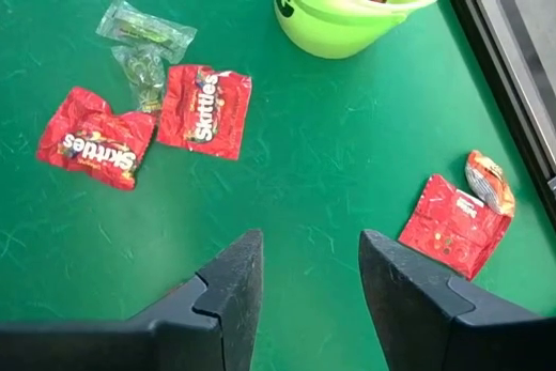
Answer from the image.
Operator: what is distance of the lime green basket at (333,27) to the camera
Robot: About 27.2 cm.
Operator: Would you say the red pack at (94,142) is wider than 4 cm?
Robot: yes
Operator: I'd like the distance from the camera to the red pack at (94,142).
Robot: Roughly 28.4 cm.
